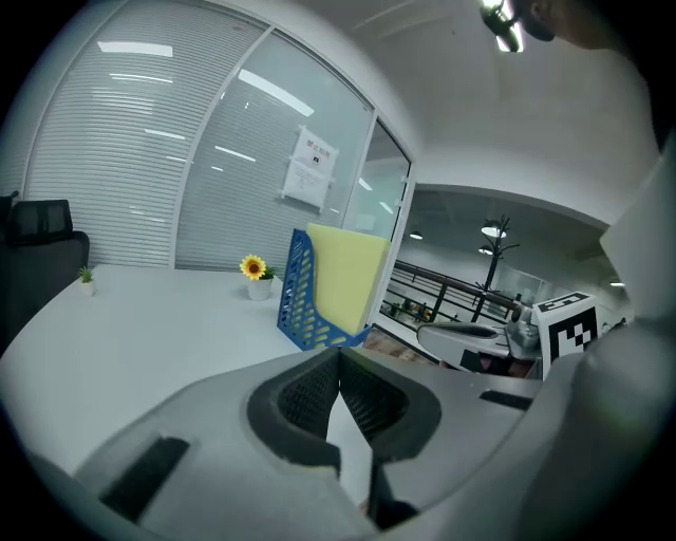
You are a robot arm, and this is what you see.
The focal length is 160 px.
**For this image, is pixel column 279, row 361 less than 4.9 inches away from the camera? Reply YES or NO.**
YES

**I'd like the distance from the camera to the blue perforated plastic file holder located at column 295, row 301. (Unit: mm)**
about 426 millimeters

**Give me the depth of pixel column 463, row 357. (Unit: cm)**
about 11.9 centimeters

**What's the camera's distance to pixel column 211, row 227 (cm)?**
about 70.0 centimeters

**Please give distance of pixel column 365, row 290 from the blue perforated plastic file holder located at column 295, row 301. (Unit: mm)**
about 213 millimeters

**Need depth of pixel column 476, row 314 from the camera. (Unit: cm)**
about 121.7 centimeters

